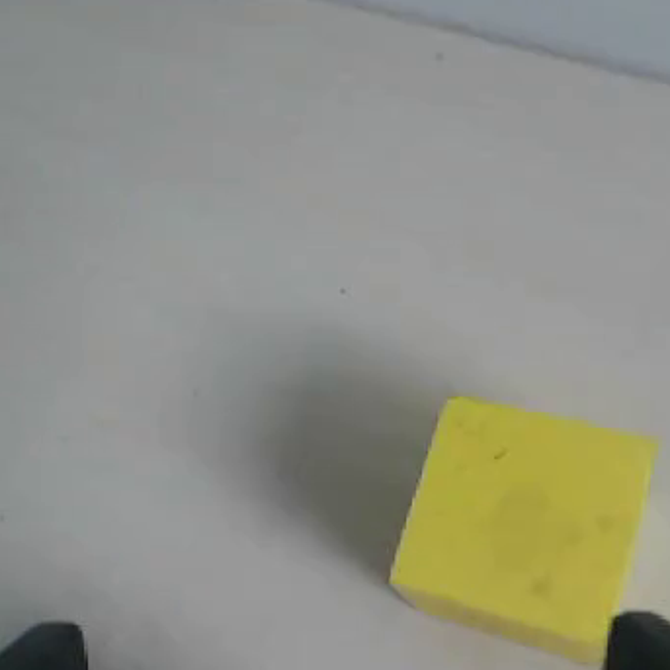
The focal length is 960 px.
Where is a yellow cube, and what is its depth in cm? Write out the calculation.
Pixel: (526, 506)
Endpoints: (417, 490), (632, 554)
Span in the image = sqrt((632 - 417)^2 + (554 - 490)^2) = 224 px
Real span ≈ 6.1 cm
Distance from the camera = focal length * real span / span in the image = 960 * 6.1 / 224 = 26.1 cm
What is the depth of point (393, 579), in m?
0.272
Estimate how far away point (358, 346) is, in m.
0.372
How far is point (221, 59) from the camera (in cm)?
44.3
